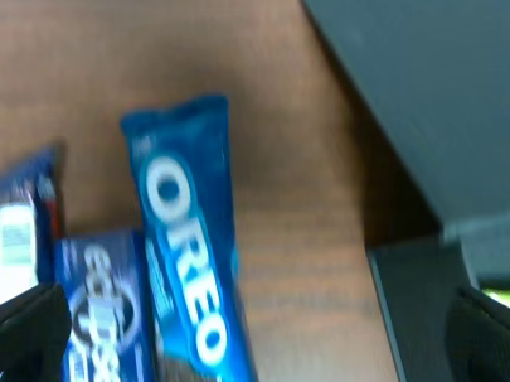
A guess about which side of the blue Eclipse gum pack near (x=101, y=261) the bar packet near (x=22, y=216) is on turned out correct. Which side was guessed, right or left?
left
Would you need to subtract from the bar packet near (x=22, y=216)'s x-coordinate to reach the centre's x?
no
